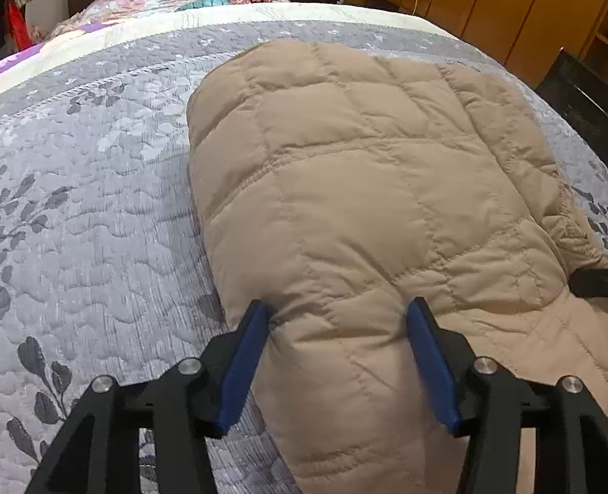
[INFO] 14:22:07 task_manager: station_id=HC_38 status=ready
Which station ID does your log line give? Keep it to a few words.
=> HC_38
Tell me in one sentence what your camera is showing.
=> A beige quilted fabric item lies on a grey bedspread with a leaf pattern, with black and blue gripper fingers in the foreground.
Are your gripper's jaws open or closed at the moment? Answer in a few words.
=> They are open.
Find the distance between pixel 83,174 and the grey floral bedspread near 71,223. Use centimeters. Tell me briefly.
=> Straight line: 5.5 centimetres.
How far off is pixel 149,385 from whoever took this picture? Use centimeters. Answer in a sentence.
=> It's roughly 7.4 centimetres from the lens.
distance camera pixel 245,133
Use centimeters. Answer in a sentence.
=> It's about 15.4 centimetres away.
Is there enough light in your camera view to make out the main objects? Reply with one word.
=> Yes
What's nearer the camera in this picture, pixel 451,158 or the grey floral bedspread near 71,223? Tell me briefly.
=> Going with pixel 451,158.
